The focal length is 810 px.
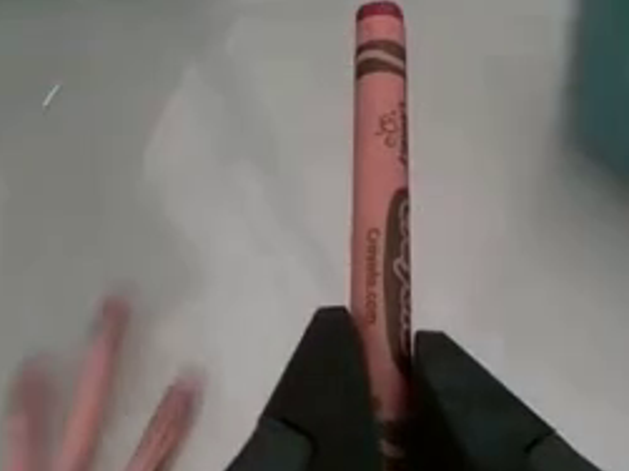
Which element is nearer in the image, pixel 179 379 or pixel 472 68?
pixel 179 379

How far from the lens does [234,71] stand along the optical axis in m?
0.322

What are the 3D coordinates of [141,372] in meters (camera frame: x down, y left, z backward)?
(0.040, 0.050, -0.237)

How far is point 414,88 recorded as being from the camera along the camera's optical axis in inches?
12.53

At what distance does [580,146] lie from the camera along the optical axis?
0.983 feet

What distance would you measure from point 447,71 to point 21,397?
0.657ft

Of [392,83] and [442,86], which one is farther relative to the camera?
[442,86]

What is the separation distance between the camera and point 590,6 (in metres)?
0.247

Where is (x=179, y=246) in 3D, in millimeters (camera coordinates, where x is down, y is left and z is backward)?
(4, 44, -266)

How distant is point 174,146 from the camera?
0.294 metres

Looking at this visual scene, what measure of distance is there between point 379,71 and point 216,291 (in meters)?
0.150

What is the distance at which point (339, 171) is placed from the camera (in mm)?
290

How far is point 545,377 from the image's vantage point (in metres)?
0.239

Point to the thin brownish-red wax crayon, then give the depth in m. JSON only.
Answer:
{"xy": [377, 174], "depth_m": 0.108}

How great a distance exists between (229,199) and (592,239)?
12.3 cm

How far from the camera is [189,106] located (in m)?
0.308

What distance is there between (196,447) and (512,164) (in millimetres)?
151

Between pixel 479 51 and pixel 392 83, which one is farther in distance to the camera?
pixel 479 51
